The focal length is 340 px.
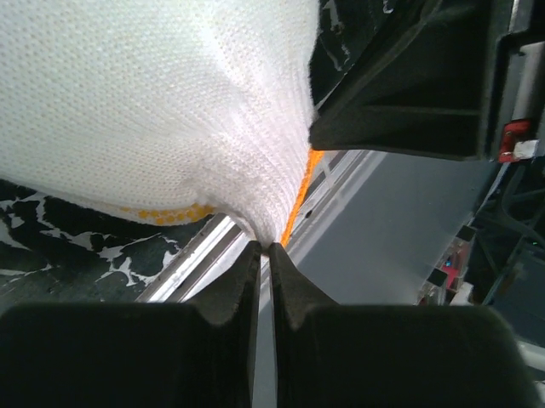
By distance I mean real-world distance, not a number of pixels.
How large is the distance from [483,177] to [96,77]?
0.680 metres

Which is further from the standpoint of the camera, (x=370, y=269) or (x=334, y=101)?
(x=370, y=269)

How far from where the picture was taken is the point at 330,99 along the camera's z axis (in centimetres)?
16.4

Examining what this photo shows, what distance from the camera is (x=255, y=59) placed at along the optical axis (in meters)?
0.132

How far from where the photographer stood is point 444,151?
146 mm

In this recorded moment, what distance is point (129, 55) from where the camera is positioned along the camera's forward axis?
0.325ft

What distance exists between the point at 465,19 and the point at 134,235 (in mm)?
151

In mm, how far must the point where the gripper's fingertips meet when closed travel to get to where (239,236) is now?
46

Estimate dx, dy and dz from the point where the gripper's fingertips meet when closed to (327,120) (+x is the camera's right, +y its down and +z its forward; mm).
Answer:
(31, -62, 16)

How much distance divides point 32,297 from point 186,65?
10.1 cm

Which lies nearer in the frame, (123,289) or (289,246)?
(123,289)

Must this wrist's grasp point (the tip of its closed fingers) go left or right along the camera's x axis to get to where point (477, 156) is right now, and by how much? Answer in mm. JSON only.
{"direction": "right", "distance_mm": 90}

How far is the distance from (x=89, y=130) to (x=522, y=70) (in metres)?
0.143

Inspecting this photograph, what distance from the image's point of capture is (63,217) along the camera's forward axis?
11.9 centimetres

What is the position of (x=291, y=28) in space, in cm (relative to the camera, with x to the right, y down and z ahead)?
(1.1, -7.6, 14.0)

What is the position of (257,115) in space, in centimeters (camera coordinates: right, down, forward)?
(-0.4, -3.9, 14.2)

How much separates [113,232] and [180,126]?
5.3 centimetres

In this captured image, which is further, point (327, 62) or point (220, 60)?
point (327, 62)

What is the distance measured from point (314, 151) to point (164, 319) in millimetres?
163

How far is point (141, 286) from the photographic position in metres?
0.157

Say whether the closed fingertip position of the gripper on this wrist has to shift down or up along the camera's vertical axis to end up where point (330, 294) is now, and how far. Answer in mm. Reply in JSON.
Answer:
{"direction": "down", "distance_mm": 65}

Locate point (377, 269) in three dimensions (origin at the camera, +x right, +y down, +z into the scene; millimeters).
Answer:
(130, 72, 387)

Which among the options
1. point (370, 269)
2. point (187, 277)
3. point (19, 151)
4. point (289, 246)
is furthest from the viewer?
point (370, 269)

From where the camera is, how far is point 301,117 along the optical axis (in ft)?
0.532

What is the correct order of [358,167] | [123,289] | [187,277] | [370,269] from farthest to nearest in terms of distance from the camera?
[370,269], [358,167], [187,277], [123,289]

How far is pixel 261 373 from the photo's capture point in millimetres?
279

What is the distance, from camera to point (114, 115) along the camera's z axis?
102 mm
